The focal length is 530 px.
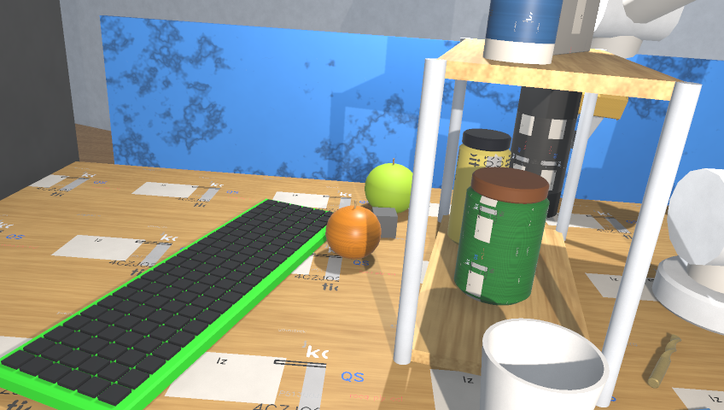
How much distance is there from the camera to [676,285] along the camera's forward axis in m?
0.577

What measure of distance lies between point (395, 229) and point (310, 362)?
0.289 meters

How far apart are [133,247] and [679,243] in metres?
0.629

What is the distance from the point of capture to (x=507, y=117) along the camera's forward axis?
1064 millimetres

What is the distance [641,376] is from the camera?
47.8 centimetres

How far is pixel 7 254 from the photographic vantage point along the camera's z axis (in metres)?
0.607

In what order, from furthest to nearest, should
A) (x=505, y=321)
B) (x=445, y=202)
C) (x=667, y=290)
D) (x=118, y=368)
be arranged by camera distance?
(x=445, y=202) > (x=667, y=290) > (x=118, y=368) > (x=505, y=321)

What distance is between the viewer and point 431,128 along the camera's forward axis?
0.395 meters

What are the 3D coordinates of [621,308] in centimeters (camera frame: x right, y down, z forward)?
(19.7, 7.9, 40.6)

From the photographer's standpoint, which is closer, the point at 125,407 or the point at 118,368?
the point at 125,407

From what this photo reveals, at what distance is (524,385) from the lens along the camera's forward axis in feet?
0.984

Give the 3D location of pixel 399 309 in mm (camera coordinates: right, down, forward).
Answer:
(32, 89, 455)

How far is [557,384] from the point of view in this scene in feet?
1.186

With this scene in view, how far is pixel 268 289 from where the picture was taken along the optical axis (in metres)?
0.560

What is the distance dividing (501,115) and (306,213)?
517mm

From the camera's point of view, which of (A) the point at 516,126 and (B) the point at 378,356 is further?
(A) the point at 516,126

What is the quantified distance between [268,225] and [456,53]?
35.0 centimetres
